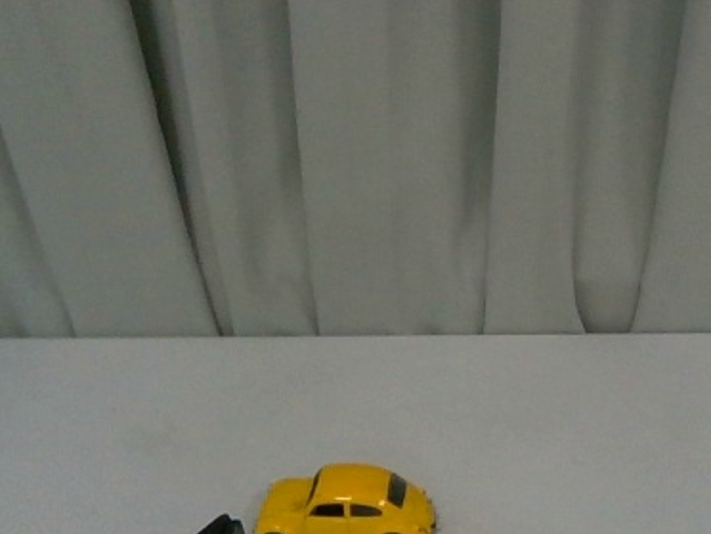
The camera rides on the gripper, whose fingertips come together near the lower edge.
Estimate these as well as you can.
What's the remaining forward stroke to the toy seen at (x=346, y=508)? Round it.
Around 0.25 metres forward.
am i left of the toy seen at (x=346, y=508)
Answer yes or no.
No
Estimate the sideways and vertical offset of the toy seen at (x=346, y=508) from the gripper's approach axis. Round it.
It's 0.07 metres left and 0.22 metres down.
